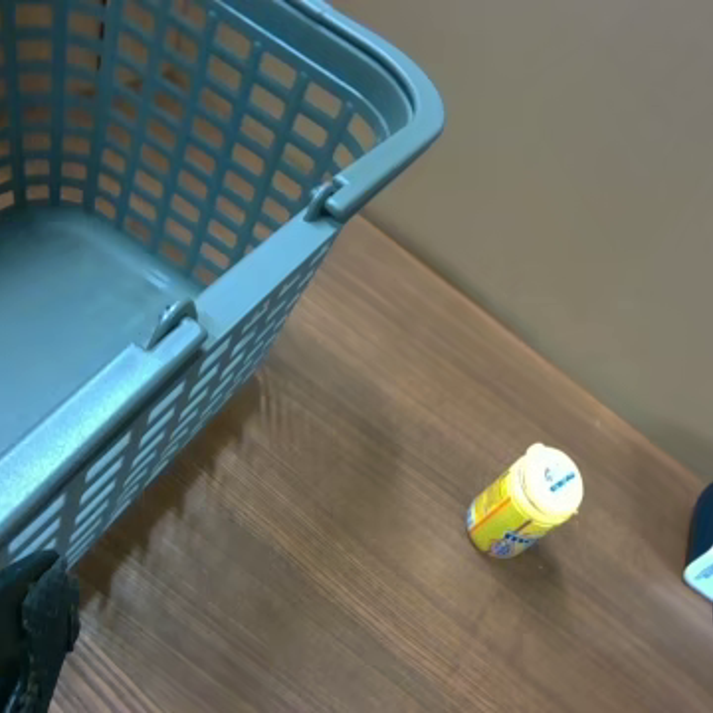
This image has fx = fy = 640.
I need the width of the yellow can. (in inches)
~2.0 in
If I'm looking through this camera, how far away is the basket in inches?
~20.1 in
Measure the straight-line distance from the yellow can near column 529, row 502 to the basket near column 72, row 175. (in inches)
~17.3 in
